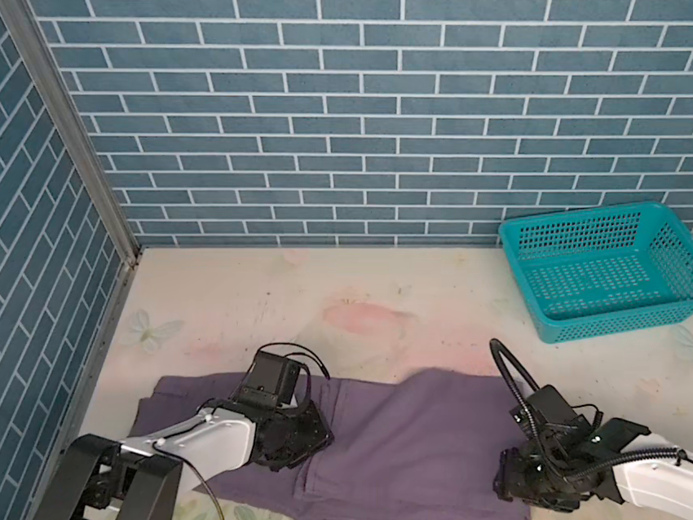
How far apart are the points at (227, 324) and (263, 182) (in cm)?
27.9
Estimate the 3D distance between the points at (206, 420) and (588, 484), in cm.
40.6
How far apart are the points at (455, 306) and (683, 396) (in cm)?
42.8
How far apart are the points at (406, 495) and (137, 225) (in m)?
0.782
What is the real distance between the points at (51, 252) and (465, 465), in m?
0.760
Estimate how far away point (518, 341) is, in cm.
109.3
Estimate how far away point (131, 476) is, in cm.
50.7
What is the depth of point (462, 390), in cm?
100.2
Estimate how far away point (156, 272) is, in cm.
120.9
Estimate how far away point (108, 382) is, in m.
1.035
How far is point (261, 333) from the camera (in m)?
1.105
